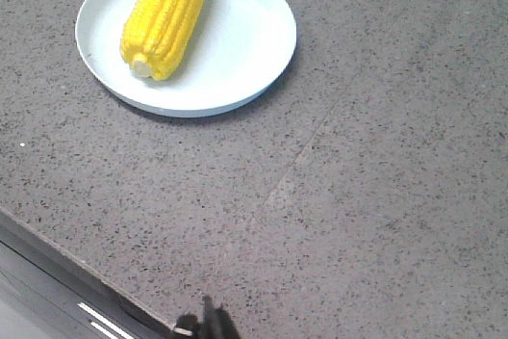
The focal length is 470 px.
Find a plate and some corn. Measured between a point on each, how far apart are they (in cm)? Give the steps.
Plate: pixel (241, 45), depth ~ 41.5 cm
Corn: pixel (158, 29), depth ~ 35.6 cm
Gap across the image ~ 6.9 cm
Depth gap = 41.5 - 35.6 = 5.9 cm
Total distance = sqrt(gap across the image**2 + depth gap**2) = sqrt(6.9**2 + 5.9**2) = 9.1 cm
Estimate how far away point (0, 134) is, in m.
0.365
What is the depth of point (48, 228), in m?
0.328
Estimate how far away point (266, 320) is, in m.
0.302
